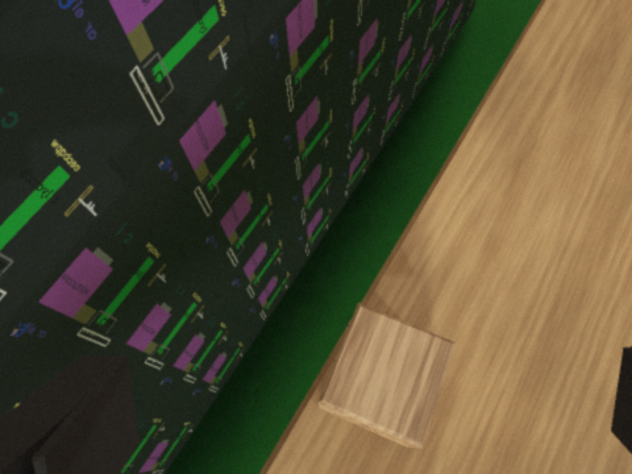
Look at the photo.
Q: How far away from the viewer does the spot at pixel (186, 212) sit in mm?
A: 483 mm
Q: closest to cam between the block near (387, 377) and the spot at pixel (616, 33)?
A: The block near (387, 377)
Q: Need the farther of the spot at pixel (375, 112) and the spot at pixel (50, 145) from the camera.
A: The spot at pixel (375, 112)
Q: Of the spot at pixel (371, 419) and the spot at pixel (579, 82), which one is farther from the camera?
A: The spot at pixel (579, 82)
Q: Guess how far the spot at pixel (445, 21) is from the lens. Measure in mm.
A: 1096 mm
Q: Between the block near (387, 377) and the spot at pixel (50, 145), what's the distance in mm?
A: 265 mm
